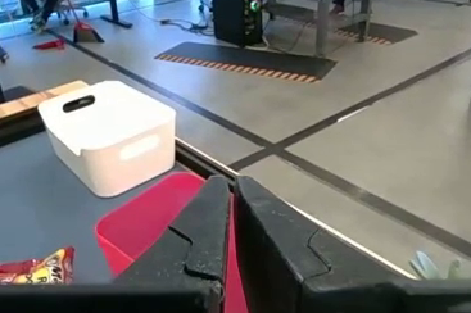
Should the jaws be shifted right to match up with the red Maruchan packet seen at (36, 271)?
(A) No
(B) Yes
A
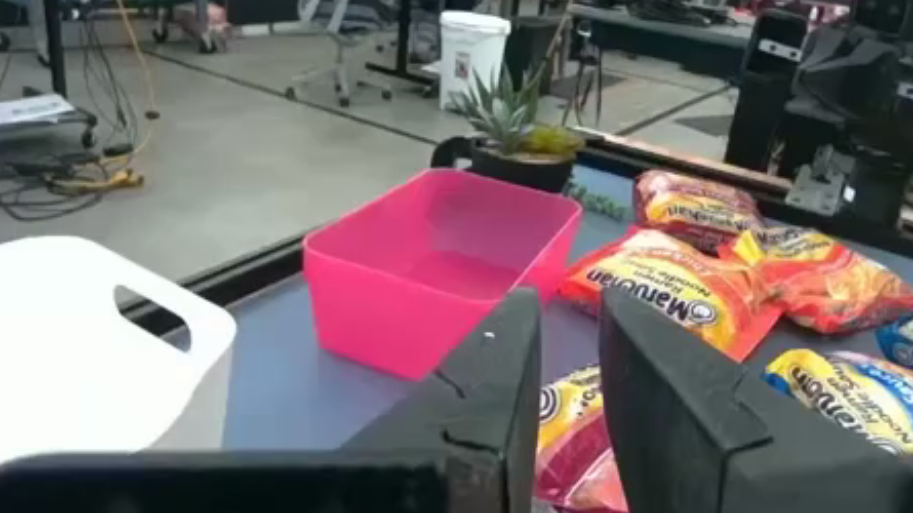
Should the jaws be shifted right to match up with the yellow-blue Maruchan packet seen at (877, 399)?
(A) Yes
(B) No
A
